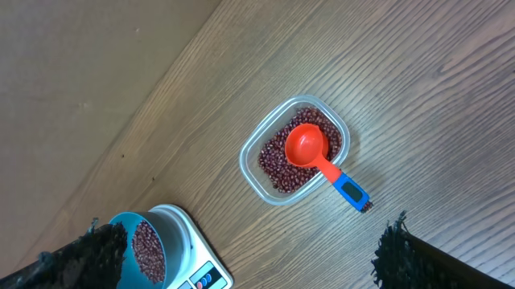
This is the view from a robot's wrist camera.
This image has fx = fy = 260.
| the scoop left/right of gripper | Right. |
| the bowl @ (283, 112) depth along approach from the jaw tips | 29.7 cm. |
| the bowl @ (283, 112) left/right from fingers | 4.0 cm right. |
| TCP approach offset of the scoop | 27.7 cm. |
